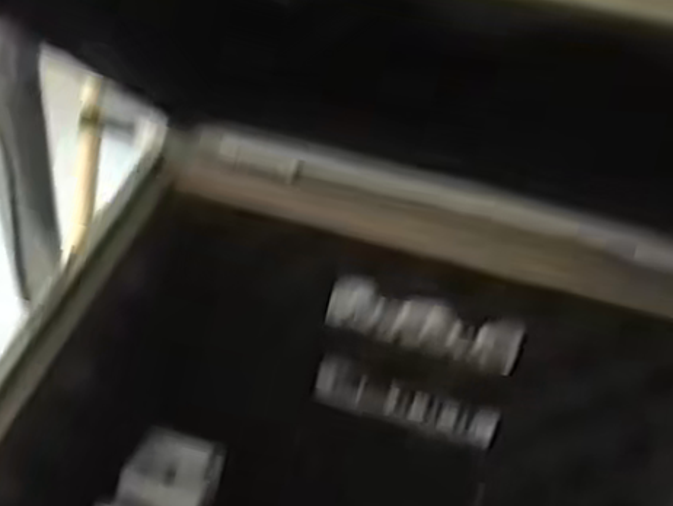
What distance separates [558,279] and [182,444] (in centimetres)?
24.2

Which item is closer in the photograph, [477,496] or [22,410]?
[22,410]

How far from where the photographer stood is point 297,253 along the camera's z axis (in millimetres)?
667

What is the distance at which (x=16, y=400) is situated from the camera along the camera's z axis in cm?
54.6

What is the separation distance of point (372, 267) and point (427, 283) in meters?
0.033

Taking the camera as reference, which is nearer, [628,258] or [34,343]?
[34,343]

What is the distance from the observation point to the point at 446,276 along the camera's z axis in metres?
0.640

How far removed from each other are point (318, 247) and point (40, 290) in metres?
0.169

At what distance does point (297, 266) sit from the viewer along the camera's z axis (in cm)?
67.2

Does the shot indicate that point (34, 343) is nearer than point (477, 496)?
Yes

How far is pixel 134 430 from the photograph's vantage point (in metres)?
0.628

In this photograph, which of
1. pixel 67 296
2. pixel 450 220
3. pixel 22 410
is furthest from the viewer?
pixel 450 220

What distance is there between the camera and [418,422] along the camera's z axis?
2.249ft

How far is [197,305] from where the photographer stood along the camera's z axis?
639mm

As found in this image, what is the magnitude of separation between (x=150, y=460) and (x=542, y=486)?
234mm

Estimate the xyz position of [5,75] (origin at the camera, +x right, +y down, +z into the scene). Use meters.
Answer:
(-0.161, -0.087, 0.526)

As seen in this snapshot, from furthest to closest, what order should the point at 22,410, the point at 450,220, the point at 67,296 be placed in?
the point at 450,220
the point at 67,296
the point at 22,410

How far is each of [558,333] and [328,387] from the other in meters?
0.149

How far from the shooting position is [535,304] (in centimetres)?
63.2

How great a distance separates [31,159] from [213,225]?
0.127 metres

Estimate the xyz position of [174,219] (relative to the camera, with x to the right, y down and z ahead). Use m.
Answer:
(-0.096, -0.020, 0.647)

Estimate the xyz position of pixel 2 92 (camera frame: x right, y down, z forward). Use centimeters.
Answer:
(-16.4, -7.9, 52.9)

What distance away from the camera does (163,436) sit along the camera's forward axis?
25.79 inches
